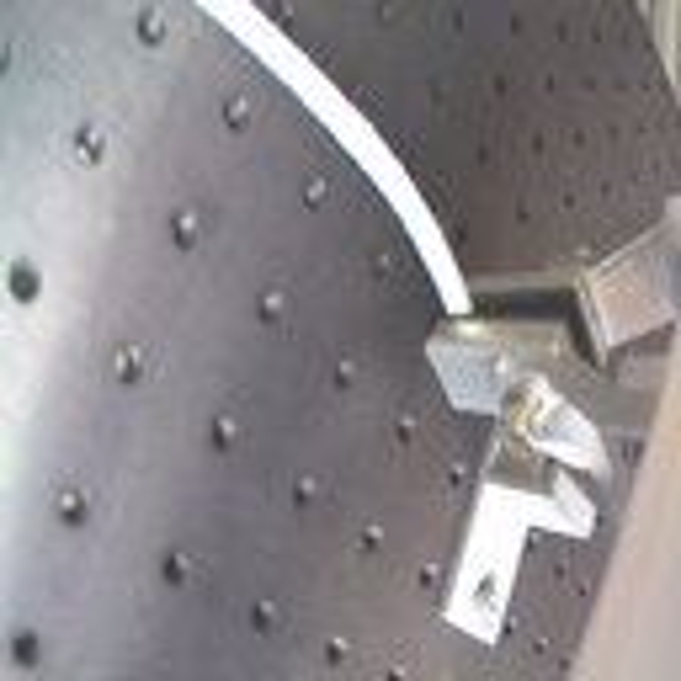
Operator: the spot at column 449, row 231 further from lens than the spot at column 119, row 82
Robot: Yes.
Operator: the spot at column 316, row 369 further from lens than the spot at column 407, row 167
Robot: No.
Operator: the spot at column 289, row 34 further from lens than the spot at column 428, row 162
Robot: No.
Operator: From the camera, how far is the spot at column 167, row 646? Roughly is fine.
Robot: Roughly 11 centimeters from the viewpoint.
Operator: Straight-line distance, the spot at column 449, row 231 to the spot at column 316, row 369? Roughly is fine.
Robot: Close to 6 centimeters.
